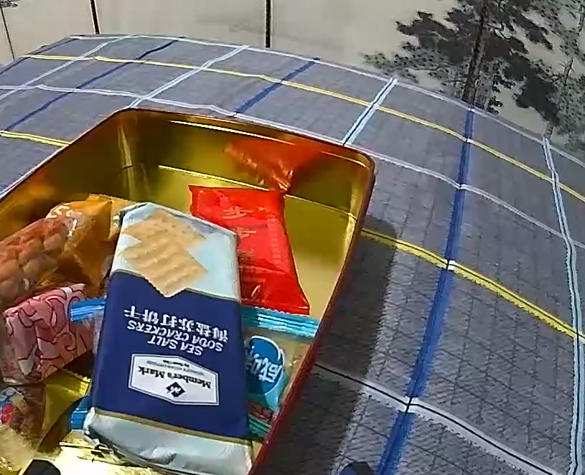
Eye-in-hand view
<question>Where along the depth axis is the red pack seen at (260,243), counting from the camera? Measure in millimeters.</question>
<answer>It's roughly 235 millimeters from the lens.</answer>
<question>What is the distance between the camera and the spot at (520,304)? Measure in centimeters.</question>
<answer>Roughly 25.3 centimeters.</answer>
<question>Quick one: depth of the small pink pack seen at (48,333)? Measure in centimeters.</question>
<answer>15.1 centimeters, roughly.</answer>
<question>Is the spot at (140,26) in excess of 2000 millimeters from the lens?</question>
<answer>no</answer>
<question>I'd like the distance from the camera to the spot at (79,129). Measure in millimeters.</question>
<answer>About 368 millimeters.</answer>
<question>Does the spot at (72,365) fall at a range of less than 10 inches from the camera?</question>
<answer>yes</answer>
